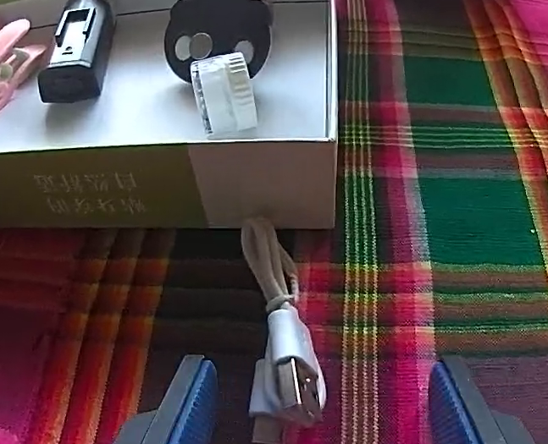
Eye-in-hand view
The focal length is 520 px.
Estimate the camera's range to the surface at (x=316, y=144). Answer in m. No need to be exact. Just the number. 0.13
Estimate the camera's range to the surface at (x=101, y=45). Answer in m. No need to be exact. Just the number. 0.21
Estimate the camera's range to the surface at (x=164, y=118). Answer in m. No need to be exact. Just the number. 0.19
